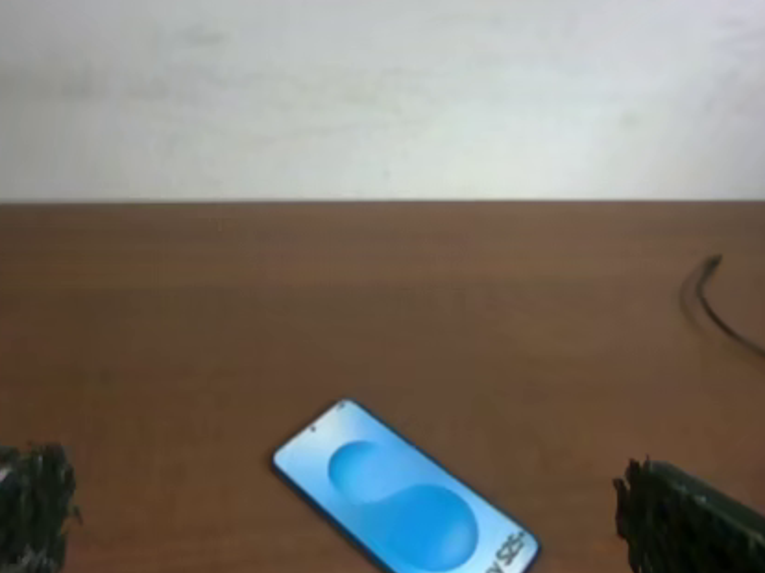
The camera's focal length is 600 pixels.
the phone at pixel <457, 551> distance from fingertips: 27.8 cm
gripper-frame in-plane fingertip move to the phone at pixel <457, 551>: right: 5.6 cm, down: 21.7 cm
